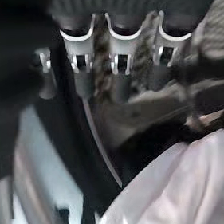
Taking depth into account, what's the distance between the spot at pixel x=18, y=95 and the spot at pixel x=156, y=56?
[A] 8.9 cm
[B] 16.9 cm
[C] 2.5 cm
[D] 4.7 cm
[A]

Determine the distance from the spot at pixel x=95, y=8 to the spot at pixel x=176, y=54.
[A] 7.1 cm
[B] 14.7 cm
[A]

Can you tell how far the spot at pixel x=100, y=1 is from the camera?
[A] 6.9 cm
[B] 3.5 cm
[A]

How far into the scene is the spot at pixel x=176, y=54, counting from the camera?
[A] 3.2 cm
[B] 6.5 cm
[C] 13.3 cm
[C]

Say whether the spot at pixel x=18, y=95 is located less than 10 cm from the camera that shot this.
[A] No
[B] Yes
[B]

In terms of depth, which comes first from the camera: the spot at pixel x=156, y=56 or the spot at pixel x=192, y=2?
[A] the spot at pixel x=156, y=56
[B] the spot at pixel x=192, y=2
[B]

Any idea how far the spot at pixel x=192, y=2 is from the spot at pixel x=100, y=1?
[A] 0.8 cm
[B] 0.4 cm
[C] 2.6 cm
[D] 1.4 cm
[C]

